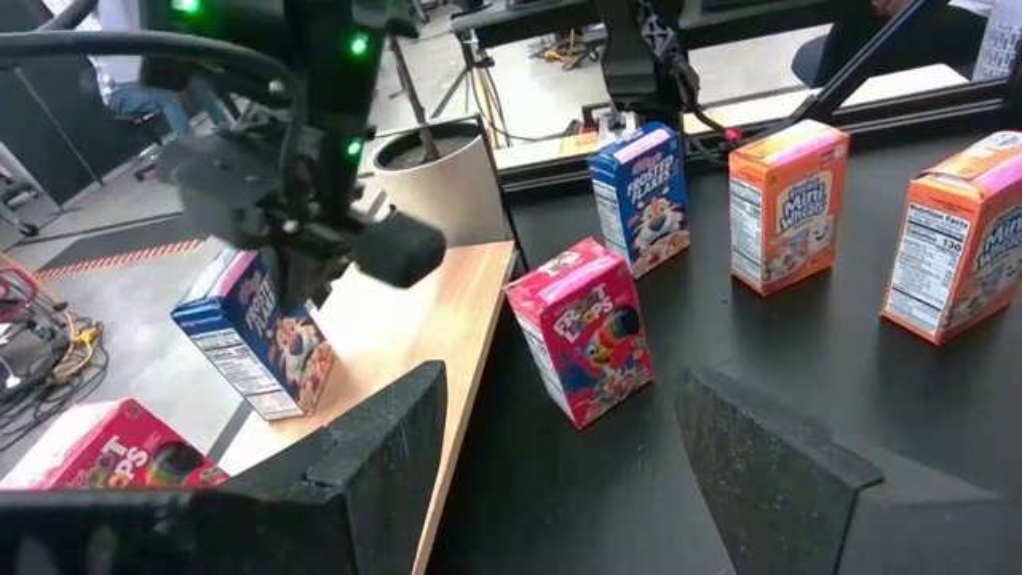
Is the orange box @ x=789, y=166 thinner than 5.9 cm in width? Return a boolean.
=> false
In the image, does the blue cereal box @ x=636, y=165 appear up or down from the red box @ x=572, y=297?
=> up
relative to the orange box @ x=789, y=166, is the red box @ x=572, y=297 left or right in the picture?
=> left
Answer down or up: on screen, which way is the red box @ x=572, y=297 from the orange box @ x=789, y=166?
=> down
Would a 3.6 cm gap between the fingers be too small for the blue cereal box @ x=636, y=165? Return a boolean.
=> true
